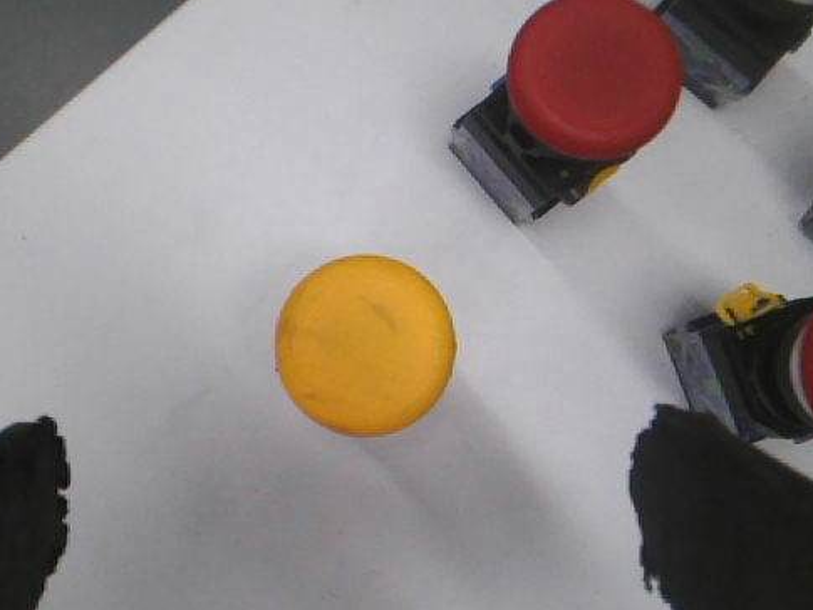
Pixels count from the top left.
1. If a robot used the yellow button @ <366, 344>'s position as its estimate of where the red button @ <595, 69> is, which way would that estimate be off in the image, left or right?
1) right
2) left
2
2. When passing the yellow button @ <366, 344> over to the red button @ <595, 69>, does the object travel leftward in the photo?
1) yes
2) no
2
